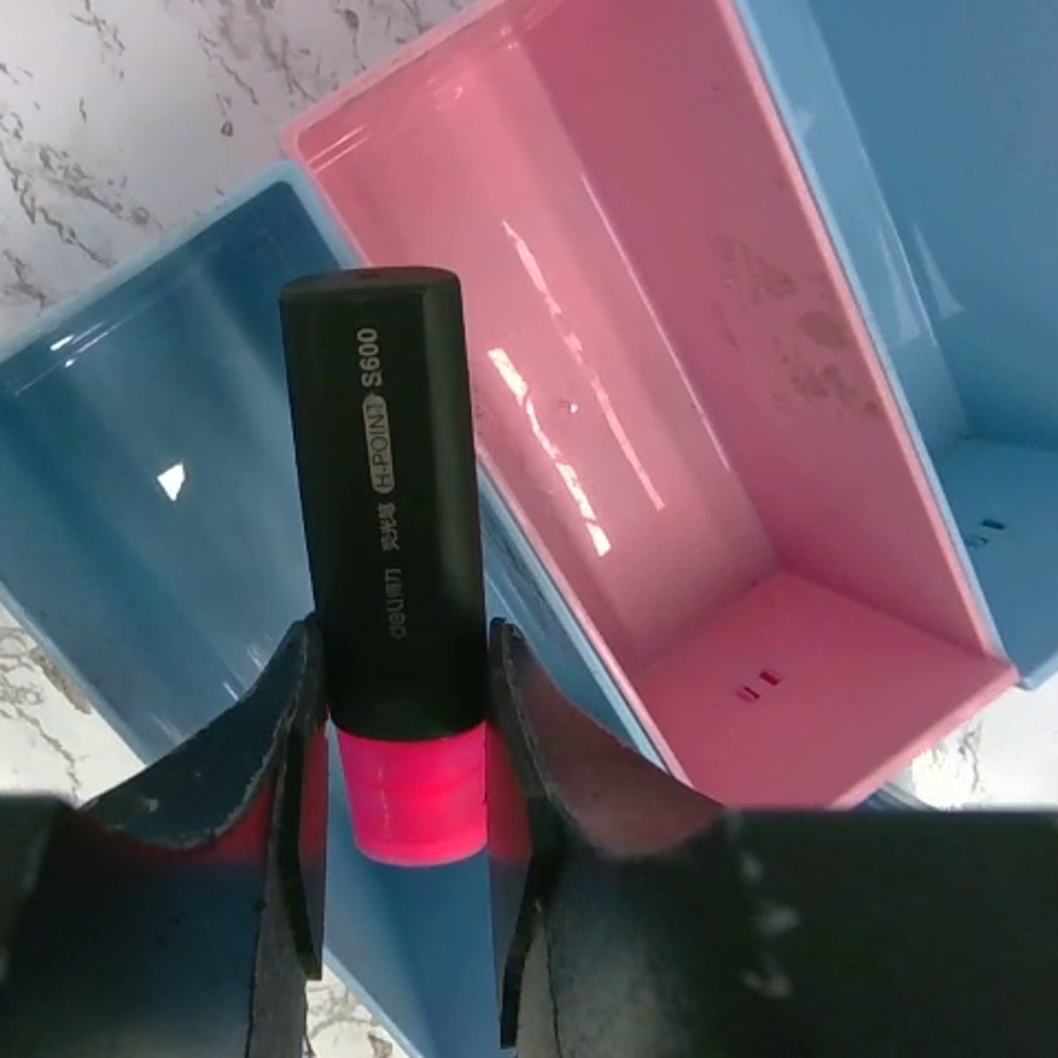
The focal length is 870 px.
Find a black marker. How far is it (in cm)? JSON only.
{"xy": [373, 336], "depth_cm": 11.2}
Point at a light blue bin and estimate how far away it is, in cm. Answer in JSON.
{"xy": [951, 122], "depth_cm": 20.0}
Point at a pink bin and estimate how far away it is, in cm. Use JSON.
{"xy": [702, 457], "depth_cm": 23.2}
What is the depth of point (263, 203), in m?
0.137
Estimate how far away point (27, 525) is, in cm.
15.6
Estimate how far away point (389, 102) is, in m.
0.191
